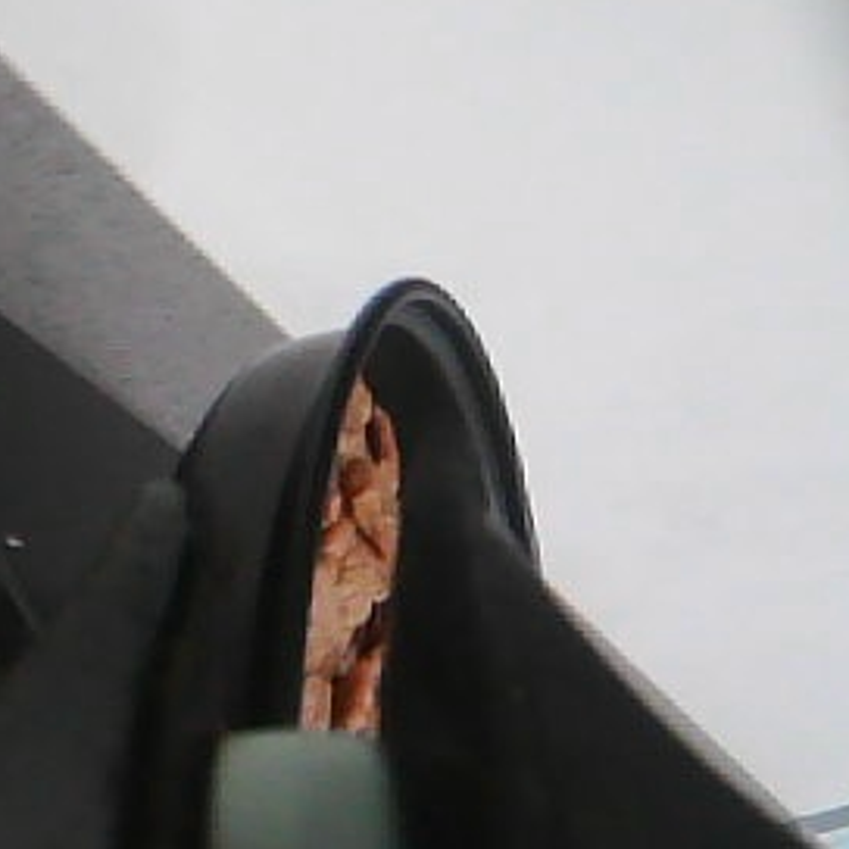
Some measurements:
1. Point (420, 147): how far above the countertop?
9.4 cm
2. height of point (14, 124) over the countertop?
0.0 cm
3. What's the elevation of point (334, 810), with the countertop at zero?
19.8 cm
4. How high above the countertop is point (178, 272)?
0.0 cm
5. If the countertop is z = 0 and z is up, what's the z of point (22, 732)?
18.9 cm
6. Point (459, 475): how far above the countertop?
17.3 cm
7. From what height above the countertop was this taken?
24.1 cm
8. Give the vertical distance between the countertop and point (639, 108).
16.7 cm
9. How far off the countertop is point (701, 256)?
15.8 cm
